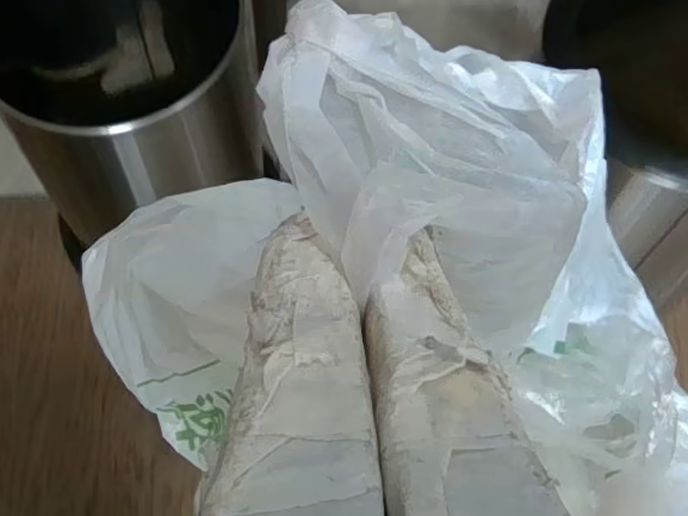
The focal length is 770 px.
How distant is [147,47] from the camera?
671 millimetres

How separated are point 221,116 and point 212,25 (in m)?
0.120

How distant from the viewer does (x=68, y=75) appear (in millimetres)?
644

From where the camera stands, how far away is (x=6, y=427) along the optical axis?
697mm

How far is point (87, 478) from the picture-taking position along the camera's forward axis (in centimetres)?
68.0

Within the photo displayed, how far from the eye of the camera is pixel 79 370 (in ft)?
2.369

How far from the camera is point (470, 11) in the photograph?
92.5 cm

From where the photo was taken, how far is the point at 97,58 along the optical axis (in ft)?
2.169

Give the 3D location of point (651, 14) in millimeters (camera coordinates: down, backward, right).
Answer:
(-174, -572, 218)

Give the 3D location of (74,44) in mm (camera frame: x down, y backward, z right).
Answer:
(-178, -633, -226)

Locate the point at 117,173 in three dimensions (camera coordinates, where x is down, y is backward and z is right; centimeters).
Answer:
(-5.9, -53.0, -15.9)

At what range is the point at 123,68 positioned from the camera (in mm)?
684

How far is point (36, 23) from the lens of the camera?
0.591 m
